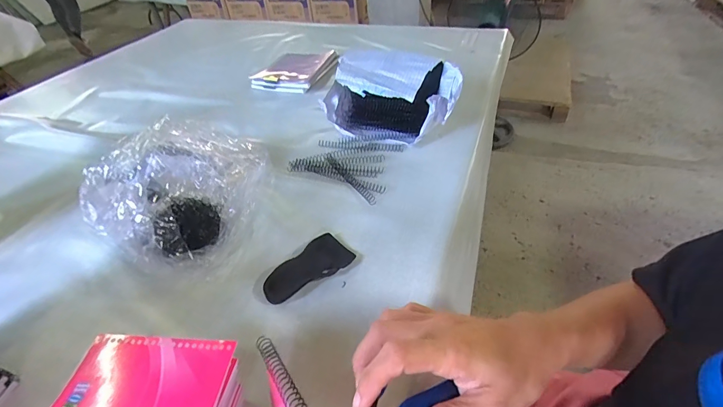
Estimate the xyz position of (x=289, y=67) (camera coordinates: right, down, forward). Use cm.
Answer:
(-17.7, -33.4, 90.4)

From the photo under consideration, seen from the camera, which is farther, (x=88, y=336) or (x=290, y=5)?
(x=290, y=5)

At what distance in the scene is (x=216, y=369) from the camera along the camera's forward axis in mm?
300

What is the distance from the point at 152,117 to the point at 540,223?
1.434m

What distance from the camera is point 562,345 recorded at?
25.0 cm

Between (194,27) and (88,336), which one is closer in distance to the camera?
(88,336)

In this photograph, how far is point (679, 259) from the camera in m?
0.299

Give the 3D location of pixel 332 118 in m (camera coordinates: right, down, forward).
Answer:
(-0.055, -0.163, 0.709)

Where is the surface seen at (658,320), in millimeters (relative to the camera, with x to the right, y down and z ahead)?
(238, 93, 294)

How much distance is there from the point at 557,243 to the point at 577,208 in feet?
0.709

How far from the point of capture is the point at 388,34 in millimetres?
1123

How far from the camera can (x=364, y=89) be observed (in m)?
0.626

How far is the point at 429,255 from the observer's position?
48.7 cm

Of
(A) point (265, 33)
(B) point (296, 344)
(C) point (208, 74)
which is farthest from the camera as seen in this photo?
(A) point (265, 33)

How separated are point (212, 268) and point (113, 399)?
18.7 cm

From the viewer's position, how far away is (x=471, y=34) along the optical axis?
3.414 feet

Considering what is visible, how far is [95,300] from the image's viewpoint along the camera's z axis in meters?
0.468

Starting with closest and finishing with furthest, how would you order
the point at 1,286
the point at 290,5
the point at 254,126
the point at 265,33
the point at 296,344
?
1. the point at 296,344
2. the point at 1,286
3. the point at 254,126
4. the point at 265,33
5. the point at 290,5

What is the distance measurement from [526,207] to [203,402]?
5.200ft

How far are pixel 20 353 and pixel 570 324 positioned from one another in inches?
22.49

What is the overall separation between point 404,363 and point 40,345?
462mm

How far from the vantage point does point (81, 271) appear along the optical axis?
497 millimetres
